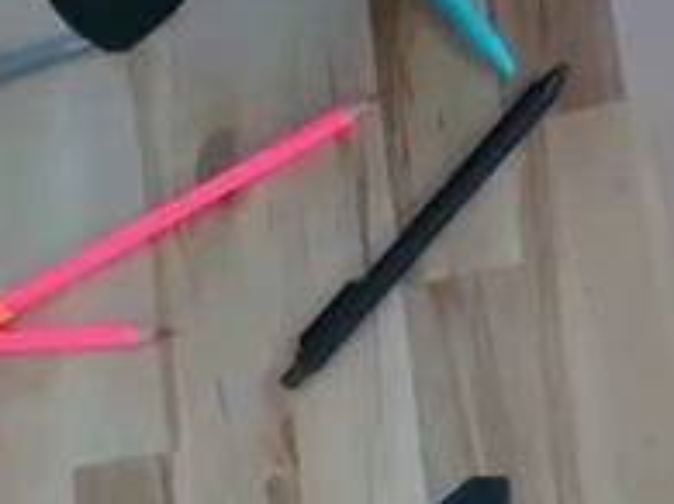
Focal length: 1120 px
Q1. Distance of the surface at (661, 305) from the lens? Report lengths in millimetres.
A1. 356 mm

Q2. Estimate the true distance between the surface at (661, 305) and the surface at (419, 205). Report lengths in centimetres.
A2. 9.4 cm

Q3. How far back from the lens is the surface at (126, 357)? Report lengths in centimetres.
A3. 42.9 cm

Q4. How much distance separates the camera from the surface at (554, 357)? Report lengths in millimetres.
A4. 366 mm

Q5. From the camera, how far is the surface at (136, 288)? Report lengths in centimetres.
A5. 43.4 cm

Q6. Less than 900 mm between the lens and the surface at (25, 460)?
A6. yes

